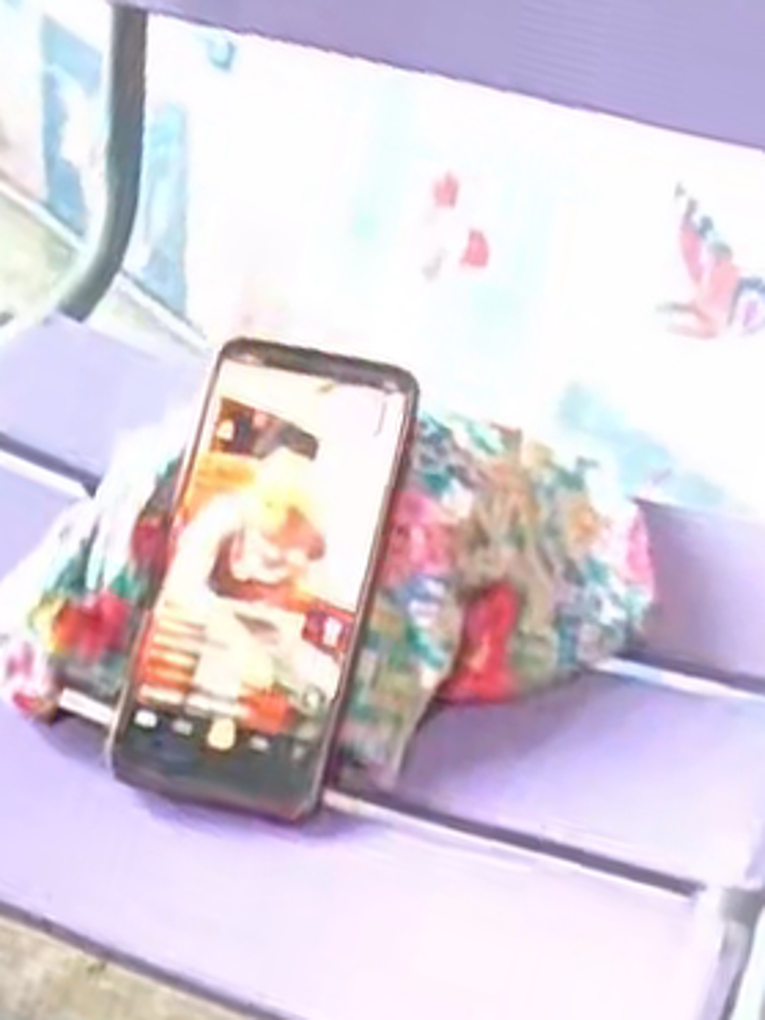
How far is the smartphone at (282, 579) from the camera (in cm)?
64.7
